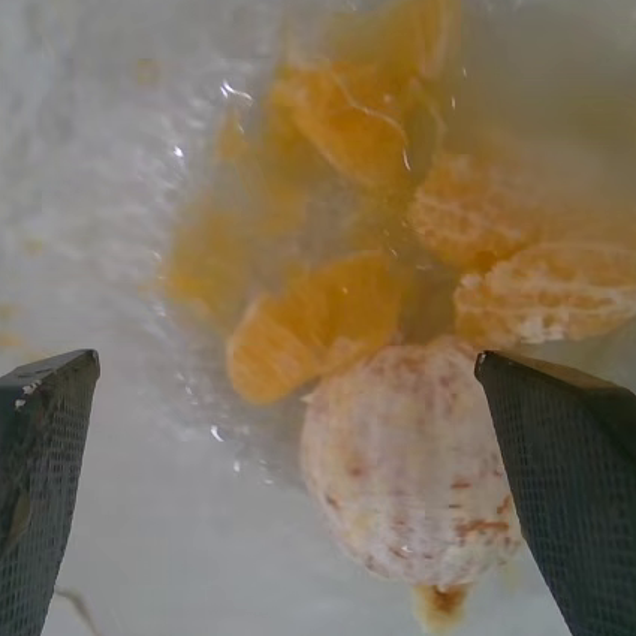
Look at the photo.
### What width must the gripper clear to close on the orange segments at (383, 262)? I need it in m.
0.025 m

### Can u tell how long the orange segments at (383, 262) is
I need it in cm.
4.7 cm

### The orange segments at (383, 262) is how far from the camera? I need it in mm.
133 mm

